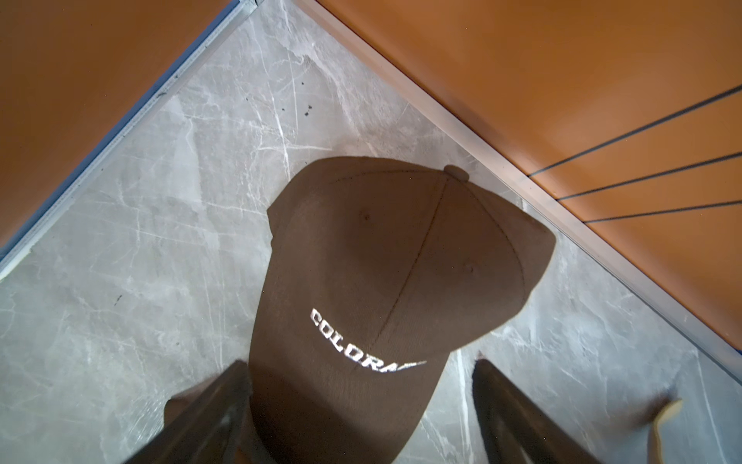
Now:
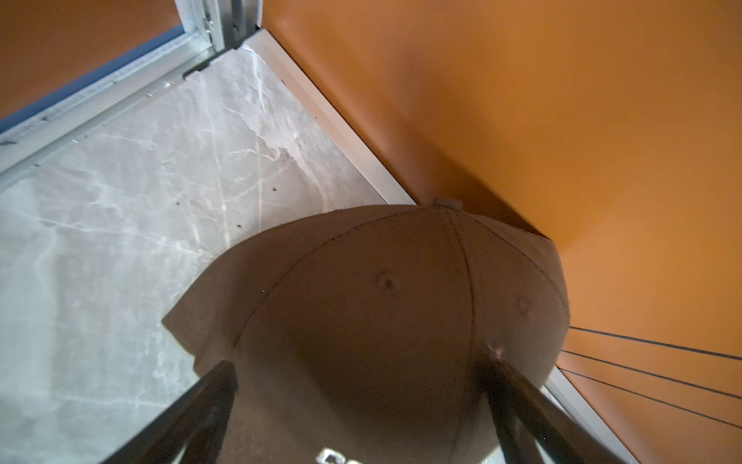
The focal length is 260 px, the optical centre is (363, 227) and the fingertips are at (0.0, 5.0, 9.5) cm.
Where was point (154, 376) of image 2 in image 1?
[247, 196]
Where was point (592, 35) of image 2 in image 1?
out of view
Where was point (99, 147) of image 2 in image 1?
[204, 73]
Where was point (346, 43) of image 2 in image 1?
out of view
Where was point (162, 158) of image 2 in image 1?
[235, 74]
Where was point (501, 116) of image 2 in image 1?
out of view
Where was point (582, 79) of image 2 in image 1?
out of view
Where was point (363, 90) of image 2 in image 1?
out of view
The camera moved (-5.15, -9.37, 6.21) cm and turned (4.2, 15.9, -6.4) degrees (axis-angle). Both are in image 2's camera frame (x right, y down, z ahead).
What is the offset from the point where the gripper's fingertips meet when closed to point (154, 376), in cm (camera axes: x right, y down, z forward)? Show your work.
Match in image 1: (247, 196)
Lens distortion: small
Without the rotation = (247, 196) rotated by (-4.2, -15.9, 6.4) degrees = (151, 192)
Parallax in y = 192 - 376 = -184 px
Pixels from centre = 192 - 227 = -35 px
Depth = (focal length * move down - pixels from centre * move ahead) / parallax = (260 * (-9.37) - (-35) * 6.21) / (-184) = (-2436.2 - (-217.35)) / (-184) = -2218.85 / (-184) = 12.1 cm
Right of the camera ≈ -9.7 cm
Down from the camera ≈ 6.5 cm
Offset = (right, down, depth) - fingertips = (-9.7, 6.5, 12.1) - (0.0, 5.0, 9.5) = (-9.7, 1.5, 2.6) cm
If I closed now, would that point be between the fingertips? no
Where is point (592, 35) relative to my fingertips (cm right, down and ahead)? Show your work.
Match in image 1: out of view, so can't triangulate
Estimated depth ≈ 8.8 cm
Right of the camera ≈ 7.8 cm
Down from the camera ≈ -6.1 cm
Offset = (right, down, depth) - fingertips = (7.8, -6.1, 8.8) - (0.0, 5.0, 9.5) = (7.8, -11.1, -0.7) cm
If I closed now, would that point be between the fingertips? no
